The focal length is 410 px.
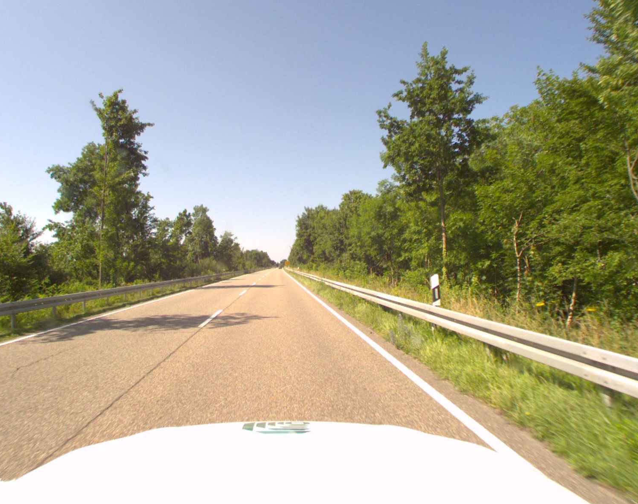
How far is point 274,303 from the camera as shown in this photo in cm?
1666

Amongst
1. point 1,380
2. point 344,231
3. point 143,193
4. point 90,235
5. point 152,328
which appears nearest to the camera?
point 1,380

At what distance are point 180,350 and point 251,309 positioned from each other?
7066mm

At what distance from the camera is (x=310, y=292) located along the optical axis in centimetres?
2347

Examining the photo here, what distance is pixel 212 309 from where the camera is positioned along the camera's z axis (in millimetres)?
14660

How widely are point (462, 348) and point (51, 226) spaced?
3624cm

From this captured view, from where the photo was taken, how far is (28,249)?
2392 cm

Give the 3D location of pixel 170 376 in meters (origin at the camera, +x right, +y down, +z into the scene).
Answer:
(-2.11, 1.73, 5.59)

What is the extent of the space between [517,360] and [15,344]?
9099 millimetres

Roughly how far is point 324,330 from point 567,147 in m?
10.8

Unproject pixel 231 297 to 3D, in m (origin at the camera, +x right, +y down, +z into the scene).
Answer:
(-4.48, 2.25, 20.34)

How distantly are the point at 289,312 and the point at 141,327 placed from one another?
4.64 meters

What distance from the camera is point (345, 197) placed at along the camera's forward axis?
195 ft

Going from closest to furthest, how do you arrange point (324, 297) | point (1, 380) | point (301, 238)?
point (1, 380) < point (324, 297) < point (301, 238)

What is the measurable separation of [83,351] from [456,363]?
633 cm

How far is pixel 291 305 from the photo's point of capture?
52.7ft

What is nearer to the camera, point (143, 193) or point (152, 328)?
point (152, 328)

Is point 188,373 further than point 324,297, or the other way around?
point 324,297

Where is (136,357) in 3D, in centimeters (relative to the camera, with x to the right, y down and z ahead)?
(-311, 177, 666)

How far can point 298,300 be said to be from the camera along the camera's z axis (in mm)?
18068

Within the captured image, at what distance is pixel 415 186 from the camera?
60.1 feet

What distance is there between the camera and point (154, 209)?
172ft

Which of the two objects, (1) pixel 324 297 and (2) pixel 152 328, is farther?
(1) pixel 324 297
